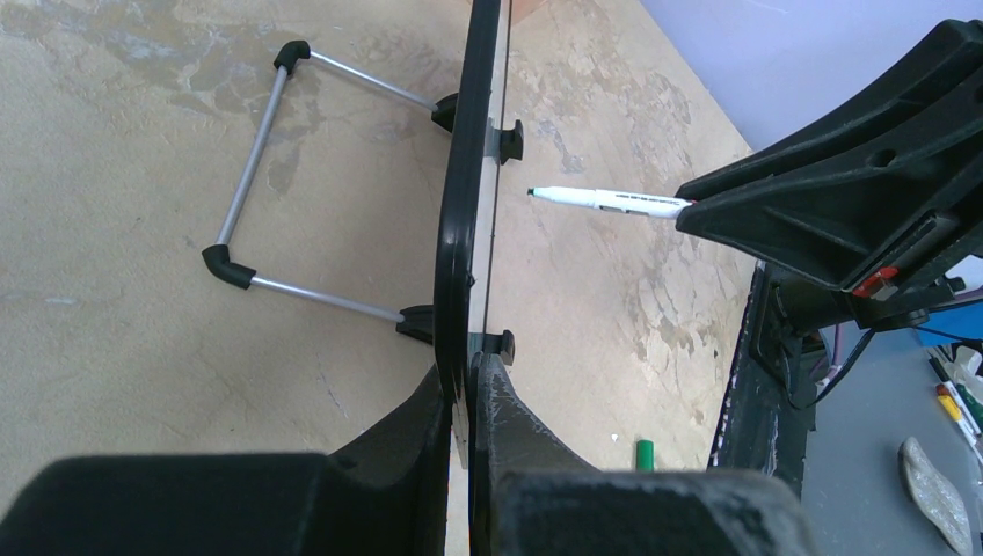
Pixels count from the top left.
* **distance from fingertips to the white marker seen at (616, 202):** 5 inches
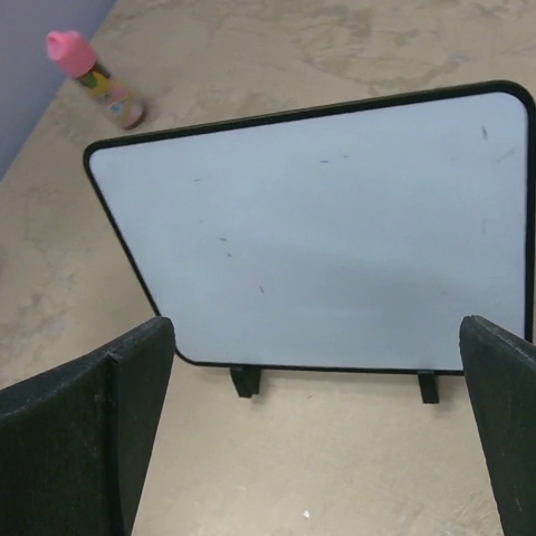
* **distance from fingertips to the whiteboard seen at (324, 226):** 7 inches
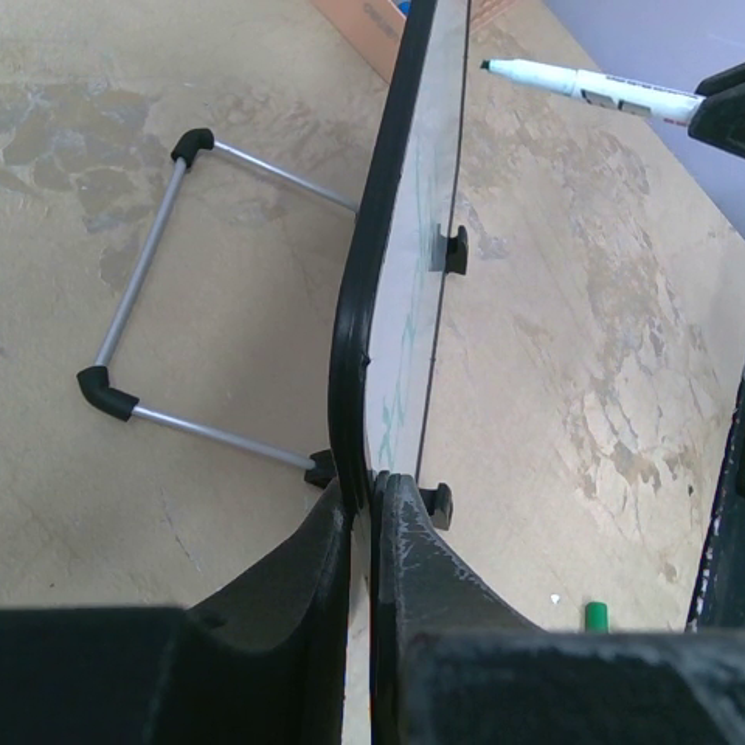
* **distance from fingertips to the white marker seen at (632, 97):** 6 inches
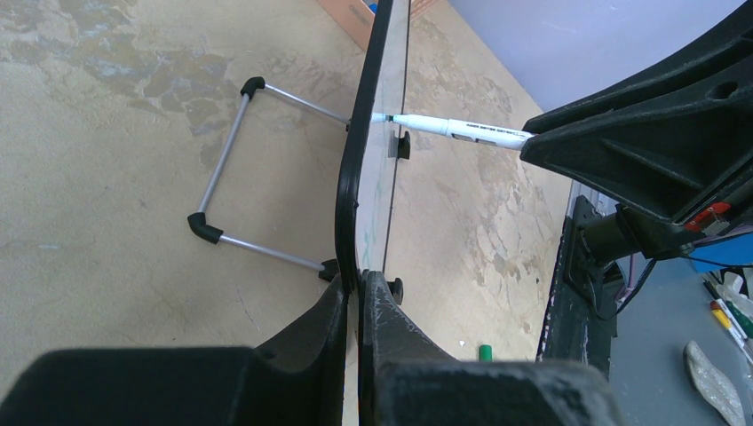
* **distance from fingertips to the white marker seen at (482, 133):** 4 inches
